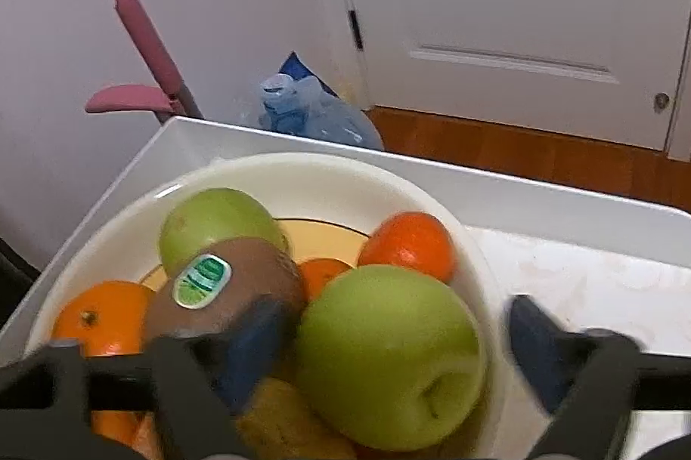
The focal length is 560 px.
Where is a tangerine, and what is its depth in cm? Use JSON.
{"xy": [411, 245], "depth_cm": 19.7}
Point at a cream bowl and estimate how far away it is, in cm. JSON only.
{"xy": [478, 267], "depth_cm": 20.5}
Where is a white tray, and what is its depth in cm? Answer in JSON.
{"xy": [571, 200], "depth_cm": 22.1}
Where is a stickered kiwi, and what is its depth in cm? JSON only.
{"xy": [229, 286], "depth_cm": 17.2}
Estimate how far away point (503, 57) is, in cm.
124.1
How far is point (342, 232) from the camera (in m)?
0.257
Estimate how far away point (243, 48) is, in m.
1.059
